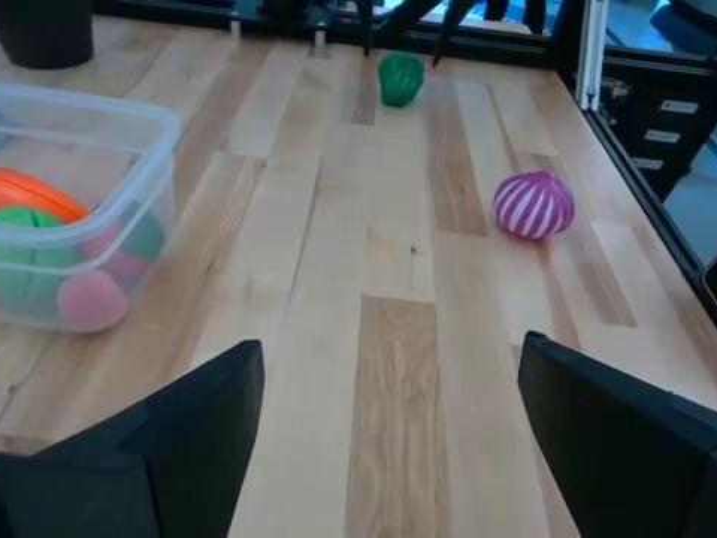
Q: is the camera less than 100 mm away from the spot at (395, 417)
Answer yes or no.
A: No.
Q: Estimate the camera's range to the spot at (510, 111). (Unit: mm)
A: 534
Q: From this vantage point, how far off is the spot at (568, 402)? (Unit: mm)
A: 86
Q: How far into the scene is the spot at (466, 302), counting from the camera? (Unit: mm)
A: 312
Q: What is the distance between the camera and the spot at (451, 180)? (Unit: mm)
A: 417
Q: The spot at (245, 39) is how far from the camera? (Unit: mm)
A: 608
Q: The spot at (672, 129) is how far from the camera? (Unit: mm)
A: 680
